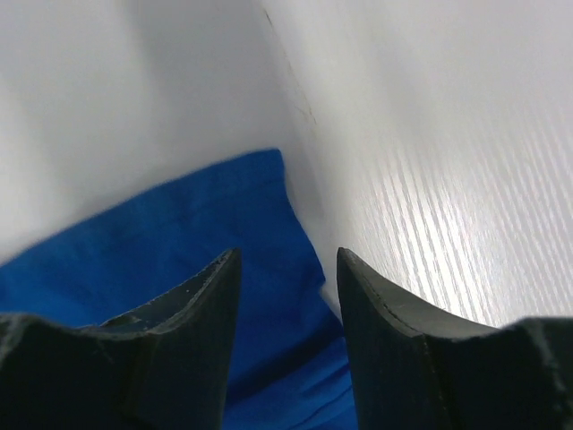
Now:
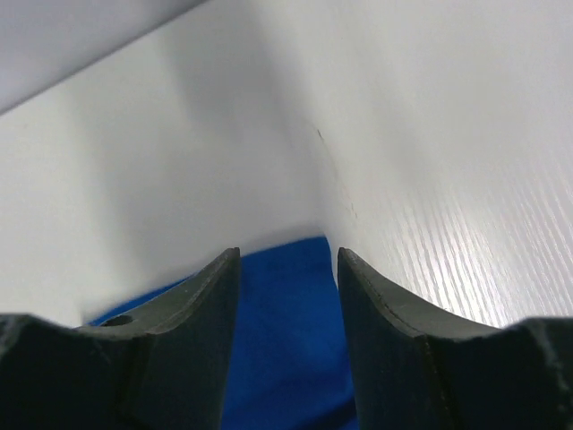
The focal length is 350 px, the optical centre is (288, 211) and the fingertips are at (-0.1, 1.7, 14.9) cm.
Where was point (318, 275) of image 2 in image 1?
[269, 192]
